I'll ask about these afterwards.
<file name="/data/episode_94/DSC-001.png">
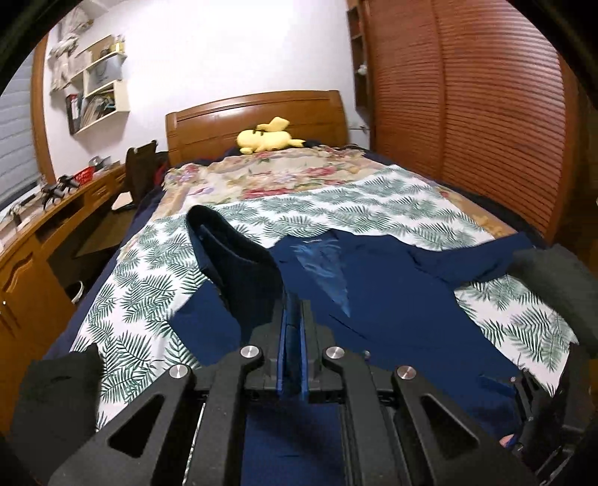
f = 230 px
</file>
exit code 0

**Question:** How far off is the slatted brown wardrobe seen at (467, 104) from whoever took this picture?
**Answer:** 65.1 centimetres

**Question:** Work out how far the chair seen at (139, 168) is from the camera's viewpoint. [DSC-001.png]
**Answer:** 99.8 centimetres

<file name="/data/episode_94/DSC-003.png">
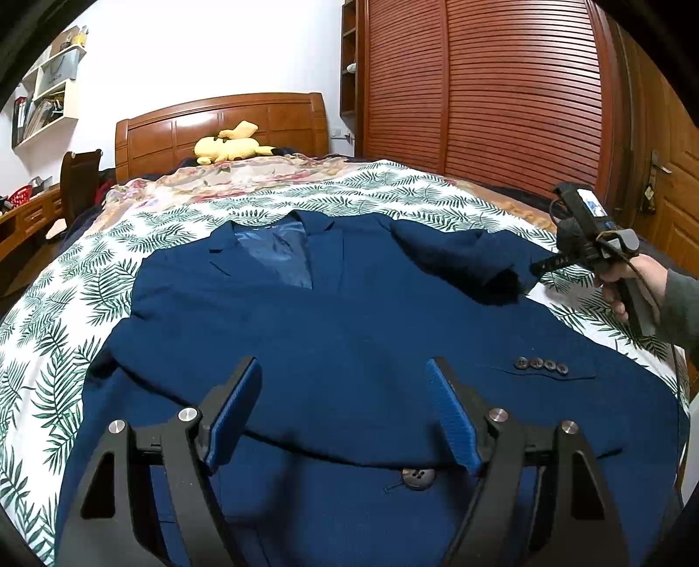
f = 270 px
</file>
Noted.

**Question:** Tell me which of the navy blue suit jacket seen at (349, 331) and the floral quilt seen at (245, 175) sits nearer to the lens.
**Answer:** The navy blue suit jacket

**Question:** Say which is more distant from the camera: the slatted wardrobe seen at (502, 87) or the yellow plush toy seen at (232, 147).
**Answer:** The yellow plush toy

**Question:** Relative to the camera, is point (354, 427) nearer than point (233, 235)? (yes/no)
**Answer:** Yes

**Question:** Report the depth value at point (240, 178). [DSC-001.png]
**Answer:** 119.3 centimetres

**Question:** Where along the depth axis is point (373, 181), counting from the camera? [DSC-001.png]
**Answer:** 91.2 centimetres

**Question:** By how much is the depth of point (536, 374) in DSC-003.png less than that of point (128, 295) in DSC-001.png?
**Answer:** 29.8 centimetres

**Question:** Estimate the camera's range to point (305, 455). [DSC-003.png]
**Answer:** 13.5 centimetres

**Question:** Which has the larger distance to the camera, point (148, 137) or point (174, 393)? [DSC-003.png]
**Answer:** Point (148, 137)

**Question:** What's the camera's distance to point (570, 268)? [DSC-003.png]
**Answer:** 34.8 centimetres

